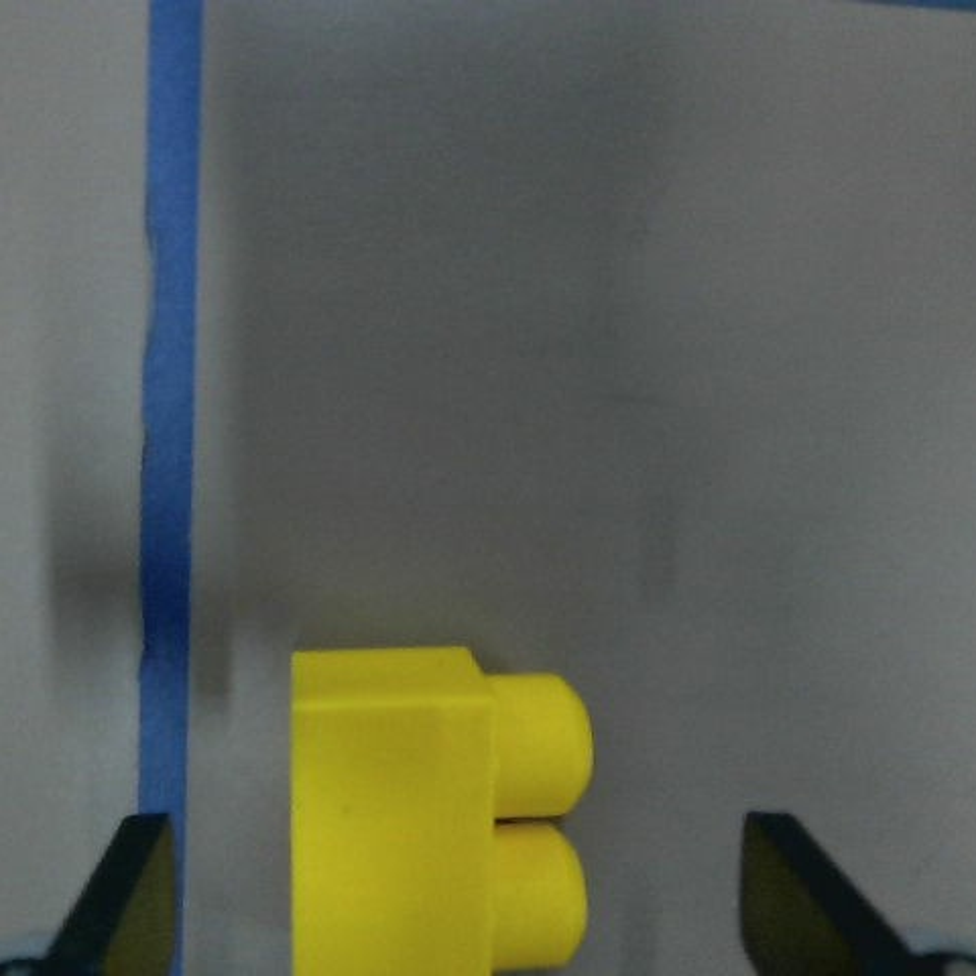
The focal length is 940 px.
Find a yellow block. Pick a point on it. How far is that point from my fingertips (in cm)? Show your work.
Where the fingertips would meet: at (464, 830), depth ~ 16.0 cm
Yellow block: at (415, 747), depth ~ 17.2 cm
Ahead = object depth - fingertip depth = 17.2 - 16.0 = 1.2 cm
Right of the fingertips ~ -0.8 cm
Down from the fingertips ~ -1.1 cm
Straight-line distance = sqrt(ahead**2 + right**2 + down**2) = sqrt(1.2**2 + (-0.8)**2 + (-1.1)**2) = 1.8 cm
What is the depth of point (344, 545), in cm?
19.7
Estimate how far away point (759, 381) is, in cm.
19.9
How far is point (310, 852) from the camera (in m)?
0.172
